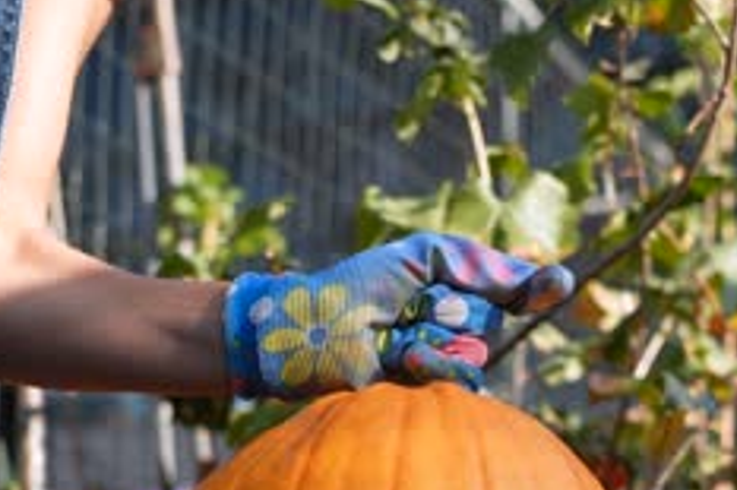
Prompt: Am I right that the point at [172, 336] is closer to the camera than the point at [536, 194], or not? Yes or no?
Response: yes

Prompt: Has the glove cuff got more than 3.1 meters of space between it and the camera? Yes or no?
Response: no

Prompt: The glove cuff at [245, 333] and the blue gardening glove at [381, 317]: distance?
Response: Straight-line distance, the glove cuff at [245, 333] to the blue gardening glove at [381, 317]: 0.09 meters.

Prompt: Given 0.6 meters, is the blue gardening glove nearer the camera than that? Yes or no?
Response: no

